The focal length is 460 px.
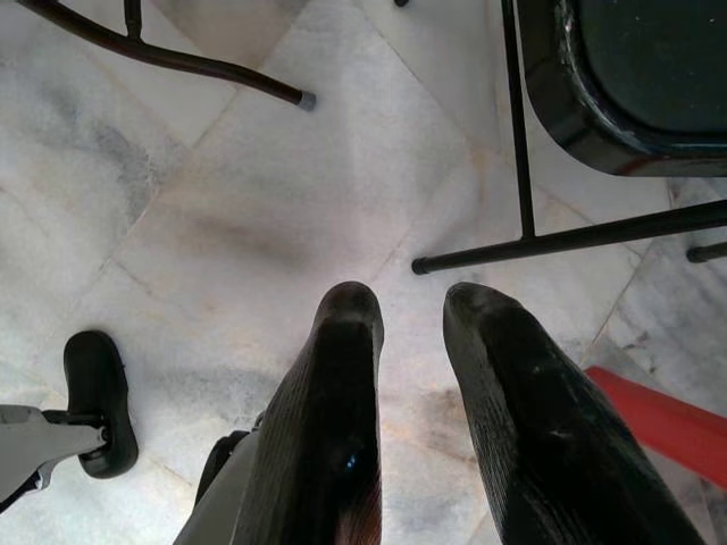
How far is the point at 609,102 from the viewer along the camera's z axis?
0.267 meters

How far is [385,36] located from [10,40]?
53.9cm

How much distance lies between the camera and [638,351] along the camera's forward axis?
69.0cm

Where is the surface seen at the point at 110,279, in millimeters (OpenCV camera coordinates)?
(-356, 16, 641)

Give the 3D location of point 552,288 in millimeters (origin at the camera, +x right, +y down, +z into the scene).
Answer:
(281, 30, 684)

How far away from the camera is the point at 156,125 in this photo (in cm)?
65.8

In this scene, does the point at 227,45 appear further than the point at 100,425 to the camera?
Yes

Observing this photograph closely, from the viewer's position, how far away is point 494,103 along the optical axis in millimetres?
693

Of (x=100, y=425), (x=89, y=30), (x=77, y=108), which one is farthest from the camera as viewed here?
(x=77, y=108)

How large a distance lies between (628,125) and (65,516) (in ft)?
2.561

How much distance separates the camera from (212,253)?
65.2cm

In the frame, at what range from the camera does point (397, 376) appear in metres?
0.659

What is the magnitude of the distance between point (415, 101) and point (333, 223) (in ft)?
0.724

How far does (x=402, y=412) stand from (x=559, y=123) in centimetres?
47.5

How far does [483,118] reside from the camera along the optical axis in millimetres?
690

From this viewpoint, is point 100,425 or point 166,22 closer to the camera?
point 100,425

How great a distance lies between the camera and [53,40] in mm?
658

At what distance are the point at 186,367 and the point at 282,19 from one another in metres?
0.525

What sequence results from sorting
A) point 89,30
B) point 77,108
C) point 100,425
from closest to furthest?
point 89,30 < point 100,425 < point 77,108

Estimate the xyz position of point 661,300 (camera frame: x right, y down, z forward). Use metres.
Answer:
(0.454, 0.048, 0.698)

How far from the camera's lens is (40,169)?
0.645m

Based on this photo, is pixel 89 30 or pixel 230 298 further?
pixel 230 298

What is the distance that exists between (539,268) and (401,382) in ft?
0.868
